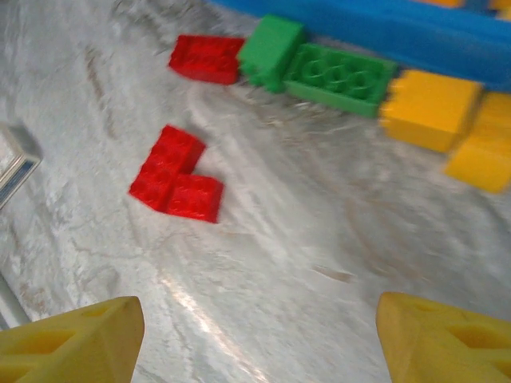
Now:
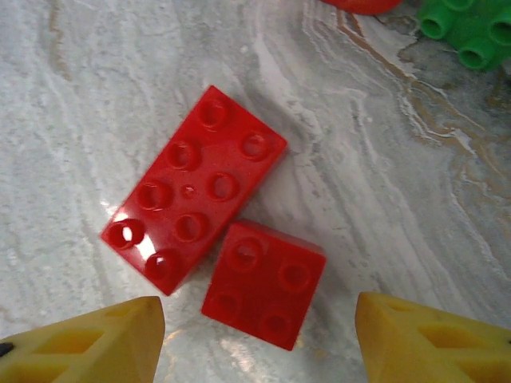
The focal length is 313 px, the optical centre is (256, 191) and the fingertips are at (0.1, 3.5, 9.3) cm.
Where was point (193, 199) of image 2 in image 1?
[162, 166]
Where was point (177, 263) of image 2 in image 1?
[157, 194]
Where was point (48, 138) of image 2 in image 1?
[107, 166]
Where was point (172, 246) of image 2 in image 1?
[155, 187]
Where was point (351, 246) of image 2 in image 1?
[237, 180]
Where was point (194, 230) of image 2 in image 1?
[163, 178]
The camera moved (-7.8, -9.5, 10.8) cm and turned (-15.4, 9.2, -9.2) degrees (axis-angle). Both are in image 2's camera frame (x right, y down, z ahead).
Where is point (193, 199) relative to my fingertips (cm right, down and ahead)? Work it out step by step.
In image 1: (162, 166)
Lens distortion: small
Without the rotation = (162, 166) rotated by (15.4, -9.2, 9.2) degrees = (108, 51)
Parallax in y = 51 - 199 = -148 px
Pixels from centre = 51 - 191 = -140 px
Depth = (focal length × move down - pixels from centre × move ahead) / parallax = (313 × (-9.5) - (-140) × 10.8) / (-148) = (-2973.5 - (-1512)) / (-148) = -1461.5 / (-148) = 9.9 cm
Right of the camera = (x - centre x) × depth / focal length = (193 - 256) × 9.9 / 313 = -2.0 cm
Down from the camera = (y - centre y) × depth / focal length = (199 - 191) × 9.9 / 313 = 0.3 cm
Offset = (right, down, depth) - fingertips = (-2.0, 0.3, 9.9) - (0.1, 3.5, 9.3) = (-2.1, -3.2, 0.6) cm
Would the fingertips close on that exact spot? no
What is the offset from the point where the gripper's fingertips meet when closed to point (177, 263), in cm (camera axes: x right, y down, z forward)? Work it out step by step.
In image 1: (157, 194)
Lens distortion: small
Without the rotation = (157, 194) rotated by (15.4, -9.2, 9.2) degrees = (100, 83)
Parallax in y = 83 - 263 = -180 px
Pixels from centre = 83 - 191 = -108 px
Depth = (focal length × move down - pixels from centre × move ahead) / parallax = (313 × (-9.5) - (-108) × 10.8) / (-180) = (-2973.5 - (-1166.4)) / (-180) = -1807.1 / (-180) = 10.0 cm
Right of the camera = (x - centre x) × depth / focal length = (177 - 256) × 10.0 / 313 = -2.5 cm
Down from the camera = (y - centre y) × depth / focal length = (263 - 191) × 10.0 / 313 = 2.3 cm
Offset = (right, down, depth) - fingertips = (-2.5, 2.3, 10.0) - (0.1, 3.5, 9.3) = (-2.6, -1.2, 0.7) cm
Would the fingertips close on that exact spot? maybe
